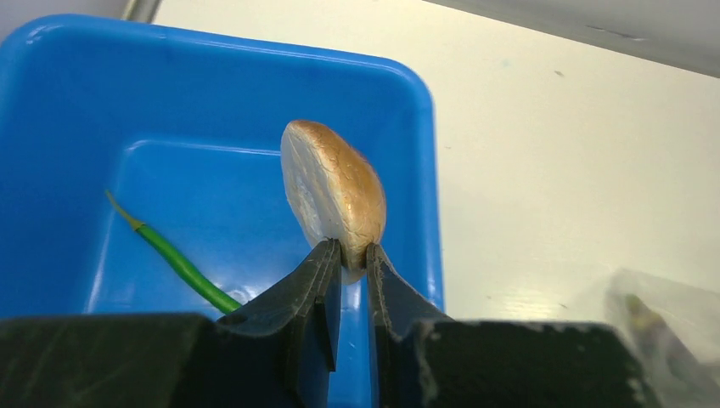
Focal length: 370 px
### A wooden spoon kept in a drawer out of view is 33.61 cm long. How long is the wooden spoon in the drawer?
33.61 cm

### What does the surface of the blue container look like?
It is smooth and slightly shiny, with no printed pattern.

### please estimate depth for the blue tray at pixel 408,127
0.303 meters.

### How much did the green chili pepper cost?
I can't tell from the photo.

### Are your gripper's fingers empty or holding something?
Holding something.

